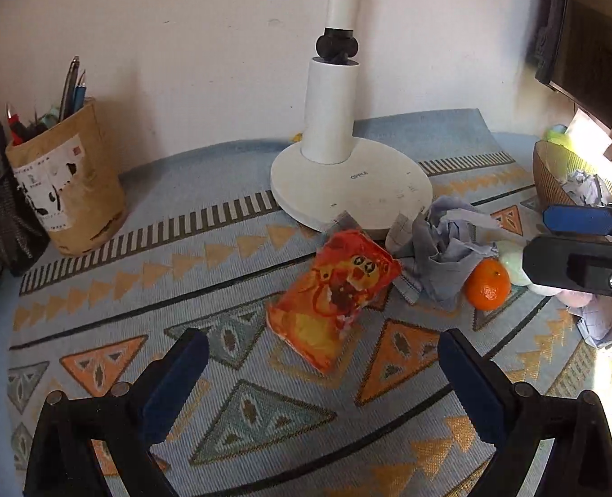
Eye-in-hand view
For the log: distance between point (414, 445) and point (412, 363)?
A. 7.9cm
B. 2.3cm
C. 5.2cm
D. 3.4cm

C. 5.2cm

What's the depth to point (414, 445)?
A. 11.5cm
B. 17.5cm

A. 11.5cm

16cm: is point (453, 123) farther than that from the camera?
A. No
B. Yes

B. Yes

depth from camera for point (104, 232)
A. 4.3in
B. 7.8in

B. 7.8in

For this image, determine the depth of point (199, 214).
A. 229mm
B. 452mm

A. 229mm

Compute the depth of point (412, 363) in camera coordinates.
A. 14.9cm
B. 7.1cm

A. 14.9cm

